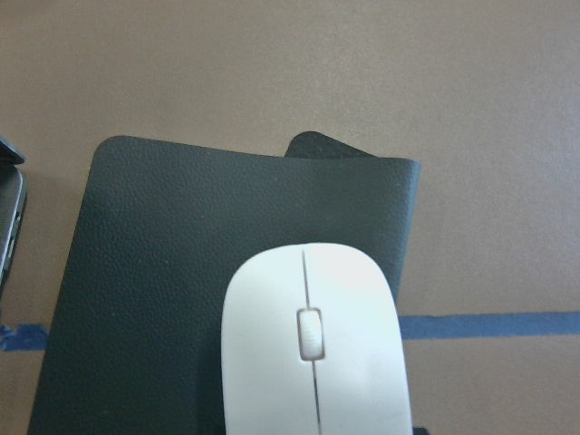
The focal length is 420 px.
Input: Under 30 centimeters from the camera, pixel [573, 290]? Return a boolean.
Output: true
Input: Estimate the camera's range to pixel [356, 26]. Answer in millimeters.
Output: around 212 millimeters
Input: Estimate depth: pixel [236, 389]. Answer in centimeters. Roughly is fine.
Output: around 12 centimeters
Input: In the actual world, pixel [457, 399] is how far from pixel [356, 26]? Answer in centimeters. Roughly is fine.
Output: around 18 centimeters
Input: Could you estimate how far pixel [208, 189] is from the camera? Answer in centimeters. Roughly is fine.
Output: around 18 centimeters
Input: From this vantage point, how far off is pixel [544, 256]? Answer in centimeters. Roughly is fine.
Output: around 19 centimeters
